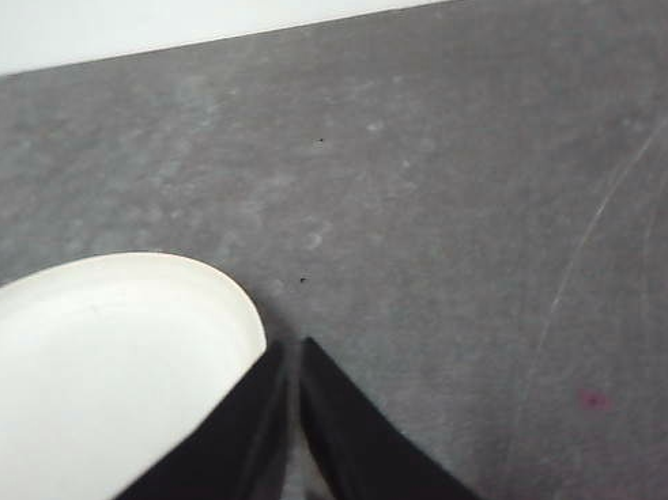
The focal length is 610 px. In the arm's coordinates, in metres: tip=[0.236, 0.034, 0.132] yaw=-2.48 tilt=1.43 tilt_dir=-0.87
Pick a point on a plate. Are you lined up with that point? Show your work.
Plate: pixel (63, 398)
Where the gripper would land if lowered straight down: below the picture
Error right in the picture ≈ -0.144 m
Error up in the picture ≈ 0.122 m
Picture right, in the arm's axes = (cos(yaw), sin(yaw)) = (cos(-2.48), sin(-2.48)) = (-0.789, -0.614)
Picture up, in the arm's axes = (-sin(yaw), cos(yaw)) = (0.614, -0.789)
Move = error right × picture right + error up × picture up = -0.144 × (-0.789, -0.614) + 0.122 × (0.614, -0.789) = (0.189, -0.008) m
Goal = tip + move = (0.236, 0.034) + (0.189, -0.008) = (0.425, 0.026) m
Length of the move = √(0.189² + (-0.008)²) = 0.189 m
Lined up (within 0.02 m)? 0.189 ≥ 0.02, so no
